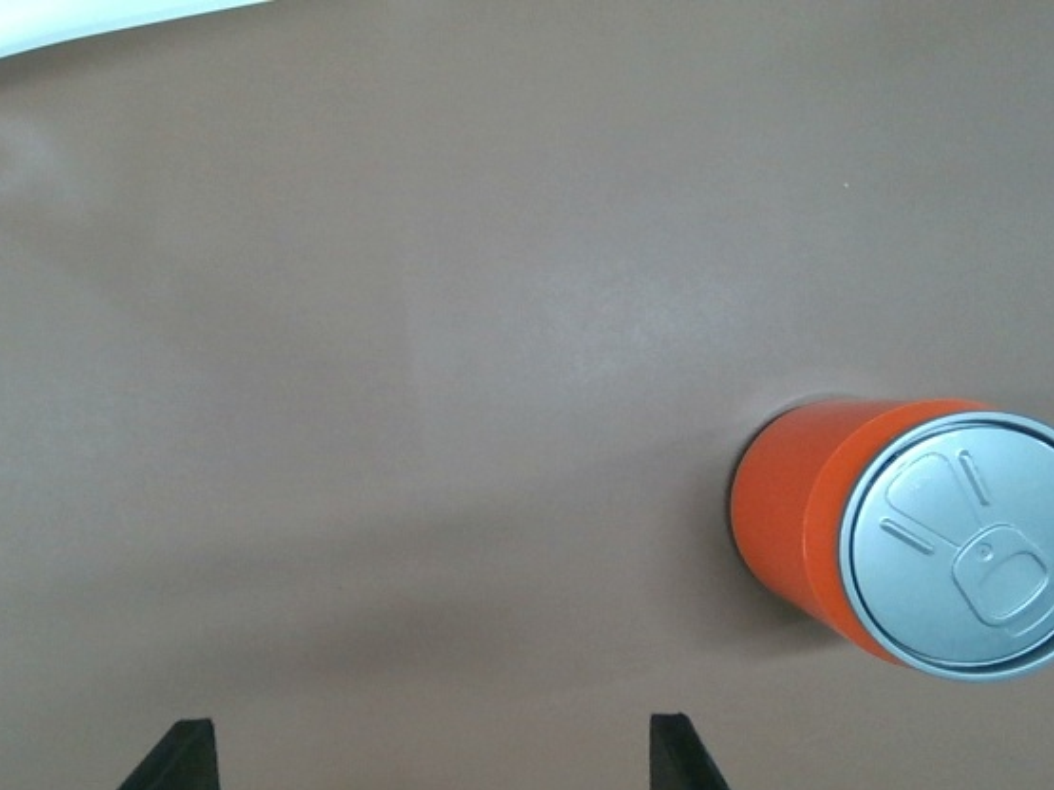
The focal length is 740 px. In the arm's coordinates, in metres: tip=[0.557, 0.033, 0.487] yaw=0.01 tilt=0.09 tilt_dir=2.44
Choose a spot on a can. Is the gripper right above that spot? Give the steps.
Can: pixel (920, 523)
Spot straight below the gripper: (504, 495)
Error right in the image ≈ 0.256 m
Error up in the image ≈ 0.001 m
Image right, in the arm's axes = (cos(yaw), sin(yaw)) = (cos(0.01), sin(0.01)) = (1.000, 0.010)
Image up, in the arm's axes = (-sin(yaw), cos(yaw)) = (-0.010, 1.000)
Move = error right × image right + error up × image up = 0.256 × (1.000, 0.010) + 0.001 × (-0.010, 1.000) = (0.256, 0.004) m
Target = tip + move = (0.557, 0.033) + (0.256, 0.004) = (0.813, 0.037) m
Length of the move = √(0.256² + 0.004²) = 0.256 m
Lined up (within 0.02 m)? 0.256 ≥ 0.02, so no
